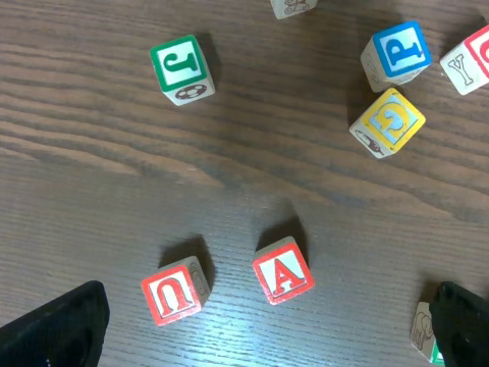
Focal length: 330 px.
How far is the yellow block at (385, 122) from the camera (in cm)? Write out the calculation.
Real size ≈ 3.1 cm
Opposite edges: (369, 107), (406, 142)
Size in the image = √((406 − 369)² + (142 − 107)²) = 51 px
Distance = focal length × real size / size in the image = 330 × 3.1 / 51 = 20.1 cm
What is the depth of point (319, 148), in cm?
23.2
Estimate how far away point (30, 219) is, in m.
0.234
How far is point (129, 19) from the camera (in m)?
0.238
